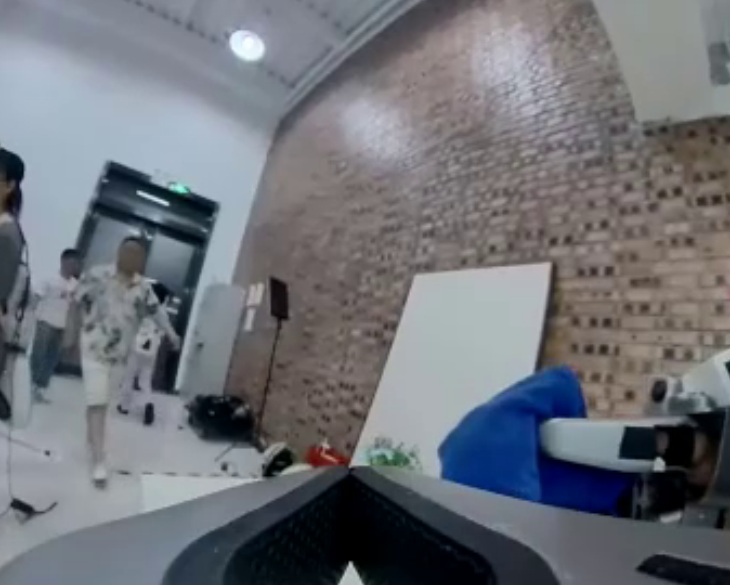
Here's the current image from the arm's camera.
Taking depth into account, what's the distance between the blue cloth located at 523,436 and the surface at 118,300? Use m. Digits only. 2.56
Report the depth value at the surface at 471,332. Use m. Digits only. 1.70
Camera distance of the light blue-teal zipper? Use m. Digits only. not visible
